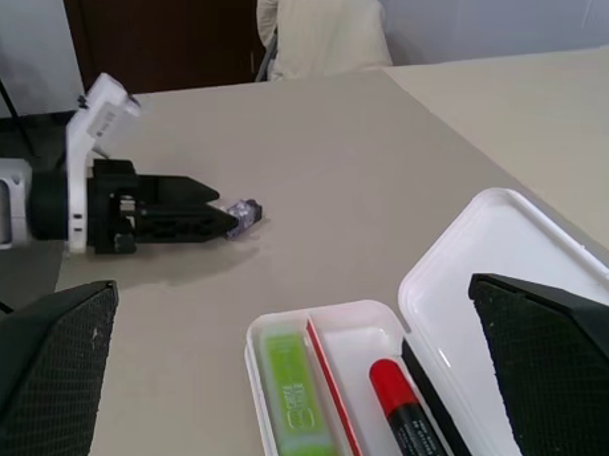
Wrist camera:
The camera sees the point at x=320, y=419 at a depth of 0.254 metres.
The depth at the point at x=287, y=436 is 0.246 metres.
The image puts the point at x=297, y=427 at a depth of 0.250 metres.
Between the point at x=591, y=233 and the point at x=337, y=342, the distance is 0.234 metres.
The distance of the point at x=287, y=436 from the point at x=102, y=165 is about 0.219 metres.
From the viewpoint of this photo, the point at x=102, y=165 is 0.349 metres away.
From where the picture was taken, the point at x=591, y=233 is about 0.419 metres away.
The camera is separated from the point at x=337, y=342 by 0.310 metres.
